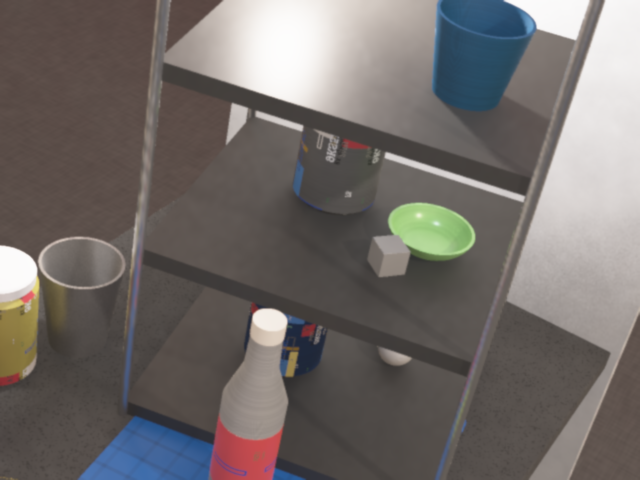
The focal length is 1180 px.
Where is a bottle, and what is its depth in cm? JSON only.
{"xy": [253, 406], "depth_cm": 104.5}
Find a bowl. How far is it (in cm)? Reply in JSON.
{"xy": [431, 231], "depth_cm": 120.0}
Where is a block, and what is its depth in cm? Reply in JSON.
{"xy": [388, 255], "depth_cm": 111.5}
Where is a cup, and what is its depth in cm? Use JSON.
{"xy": [478, 57], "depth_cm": 97.3}
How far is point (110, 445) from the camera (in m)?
1.183
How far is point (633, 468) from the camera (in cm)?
228.6
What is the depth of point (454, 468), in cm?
124.1
